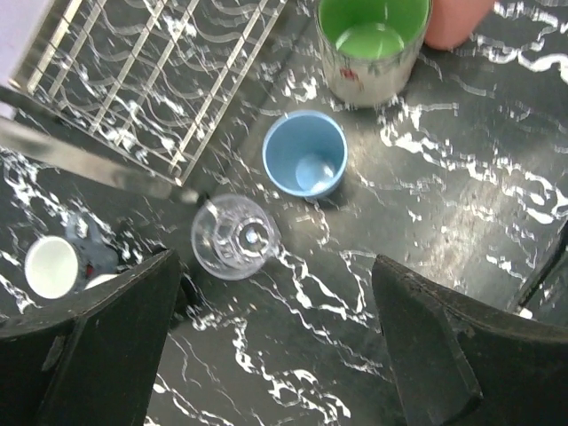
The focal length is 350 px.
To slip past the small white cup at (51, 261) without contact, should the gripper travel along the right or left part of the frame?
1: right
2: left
1: right
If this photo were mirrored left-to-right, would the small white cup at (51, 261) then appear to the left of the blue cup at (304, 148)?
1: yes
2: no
2: no
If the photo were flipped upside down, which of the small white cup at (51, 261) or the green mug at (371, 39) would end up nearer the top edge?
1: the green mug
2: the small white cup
2: the small white cup
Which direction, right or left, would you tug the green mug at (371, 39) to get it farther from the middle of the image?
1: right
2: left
1: right
